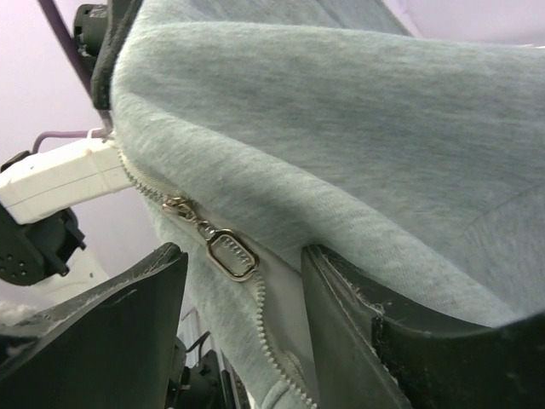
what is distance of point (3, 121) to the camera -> 64.4 cm
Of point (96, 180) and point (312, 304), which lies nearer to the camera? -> point (312, 304)
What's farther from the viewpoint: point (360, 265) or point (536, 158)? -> point (536, 158)
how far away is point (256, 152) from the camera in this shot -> 12.8 cm
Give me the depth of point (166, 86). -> 13.5 cm
